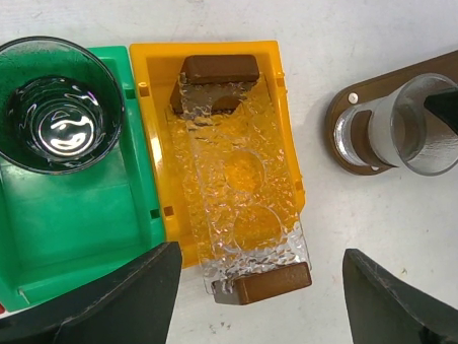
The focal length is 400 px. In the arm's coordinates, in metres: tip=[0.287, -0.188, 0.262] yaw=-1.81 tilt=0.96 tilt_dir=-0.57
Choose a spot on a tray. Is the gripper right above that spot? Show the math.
Tray: at (49, 233)
Where the gripper would land: (176, 230)
Offset right in the picture ≈ -0.093 m
Offset up in the picture ≈ -0.005 m
Picture right, in the arm's axes = (cos(yaw), sin(yaw)) = (cos(-1.81), sin(-1.81)) = (-0.237, -0.972)
Picture up, in the arm's axes = (-sin(yaw), cos(yaw)) = (0.972, -0.237)
Move = offset right × picture right + offset up × picture up = -0.093 × (-0.237, -0.972) + (-0.005) × (0.972, -0.237) = (0.017, 0.092) m
Target = tip + move = (0.287, -0.188) + (0.017, 0.092) = (0.304, -0.096) m
Distance to move = √(0.017² + 0.092²) = 0.094 m
Lined up (within 0.02 m)? 0.094 ≥ 0.02, so no
